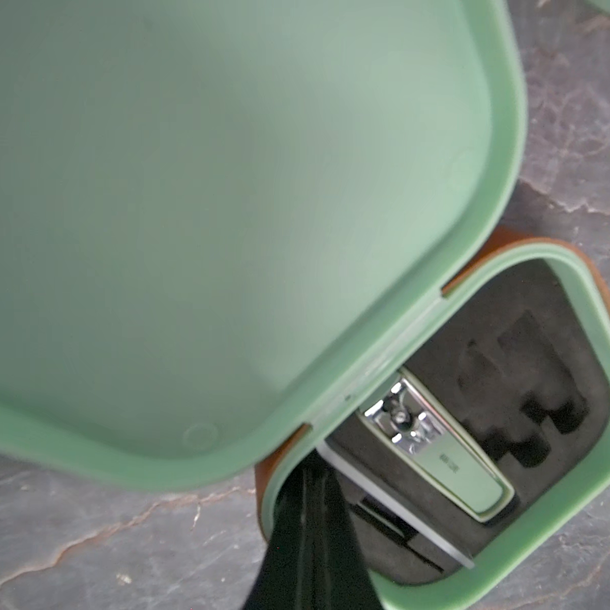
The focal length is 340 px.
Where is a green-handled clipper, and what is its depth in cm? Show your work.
Pixel: (413, 424)
Endpoints: (418, 471), (462, 428)
Span in the image = √((462 − 418)² + (471 − 428)²) = 62 px
Physical span ≈ 1.9 cm
Depth = focal length × physical span / span in the image = 340 × 1.9 / 62 = 10.4 cm
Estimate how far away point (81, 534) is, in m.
0.098
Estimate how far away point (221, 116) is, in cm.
6.6
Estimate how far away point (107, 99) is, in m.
0.062
